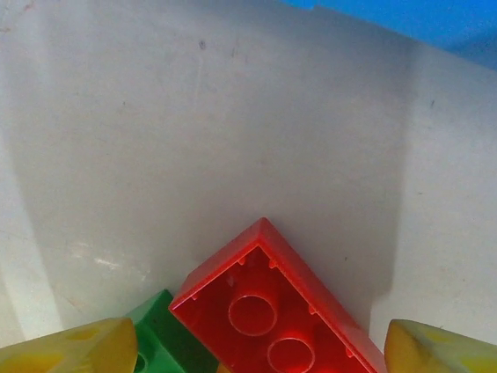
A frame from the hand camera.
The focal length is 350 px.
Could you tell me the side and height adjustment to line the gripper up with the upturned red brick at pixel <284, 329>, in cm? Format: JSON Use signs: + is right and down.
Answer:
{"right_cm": 0.6, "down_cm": -0.4}
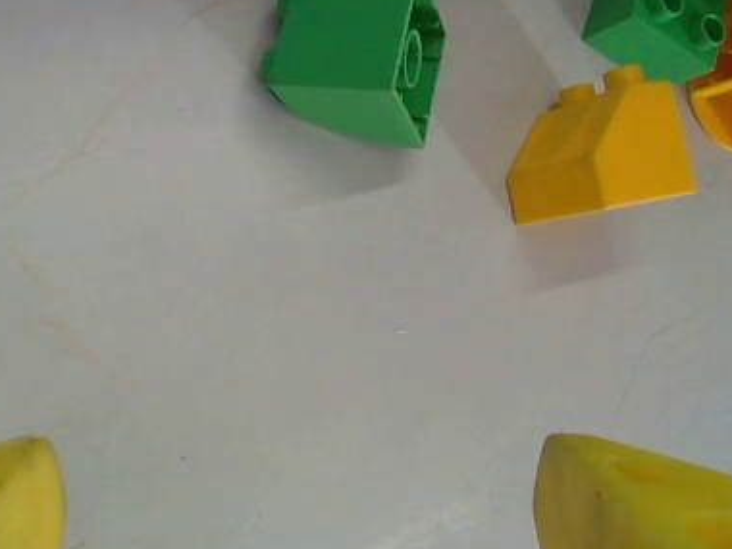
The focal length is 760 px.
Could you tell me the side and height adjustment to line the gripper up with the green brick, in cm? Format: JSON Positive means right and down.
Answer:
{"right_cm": 1.2, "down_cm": -3.0}
